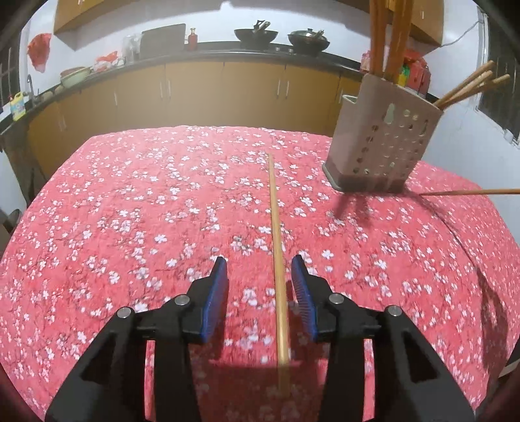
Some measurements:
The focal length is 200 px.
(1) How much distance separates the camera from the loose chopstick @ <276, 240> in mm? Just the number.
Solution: 169
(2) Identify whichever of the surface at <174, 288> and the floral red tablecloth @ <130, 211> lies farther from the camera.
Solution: floral red tablecloth @ <130, 211>
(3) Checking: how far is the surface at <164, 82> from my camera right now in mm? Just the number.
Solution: 977
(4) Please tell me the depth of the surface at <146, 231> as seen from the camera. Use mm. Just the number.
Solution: 161
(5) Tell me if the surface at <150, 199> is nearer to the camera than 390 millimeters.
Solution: Yep
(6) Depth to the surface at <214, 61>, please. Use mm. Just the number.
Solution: 935
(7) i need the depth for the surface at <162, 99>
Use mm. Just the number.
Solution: 1063
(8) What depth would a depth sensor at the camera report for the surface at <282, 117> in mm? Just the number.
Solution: 1250
